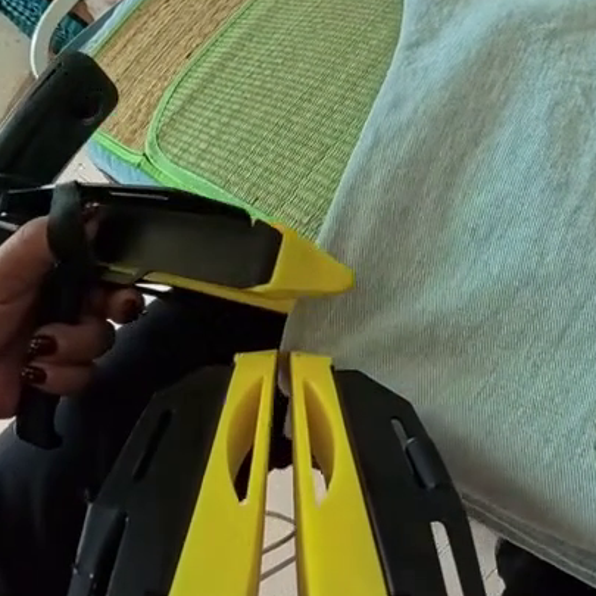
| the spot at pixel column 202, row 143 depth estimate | 0.381m |
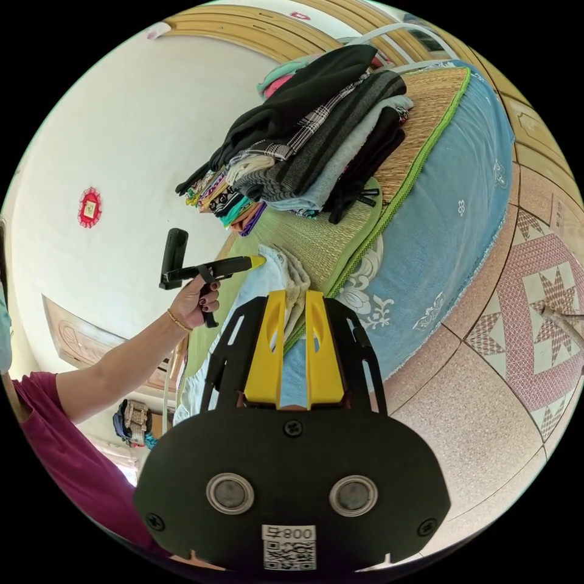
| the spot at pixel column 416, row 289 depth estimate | 0.236m |
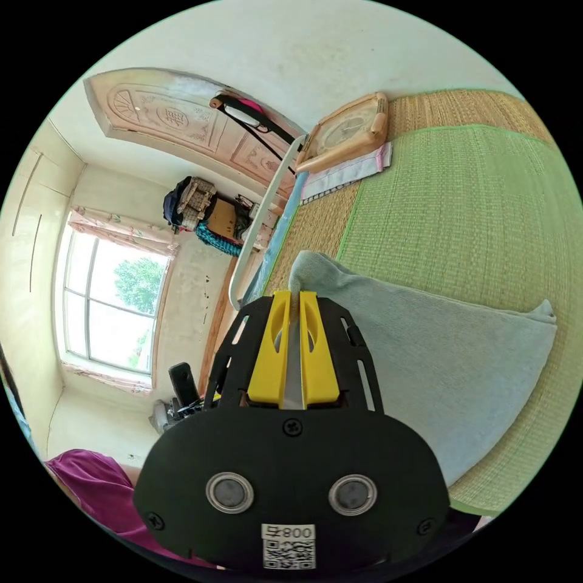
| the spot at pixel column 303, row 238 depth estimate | 0.576m |
